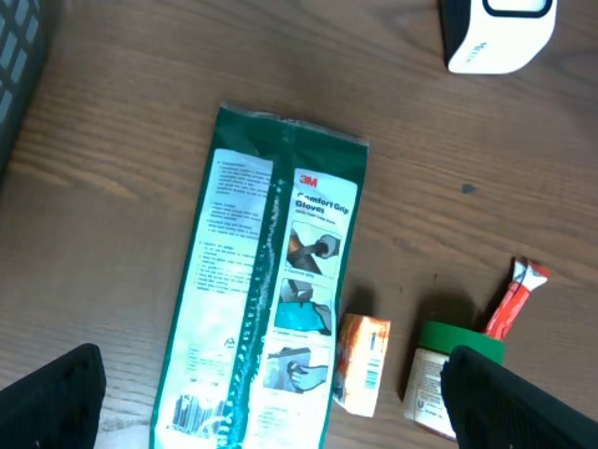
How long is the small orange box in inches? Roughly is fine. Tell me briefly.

Looks like 3 in.

